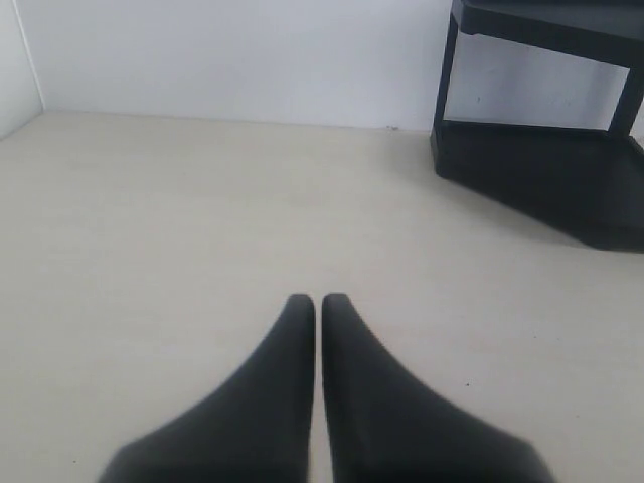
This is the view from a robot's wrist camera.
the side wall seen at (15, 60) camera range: 26.5in
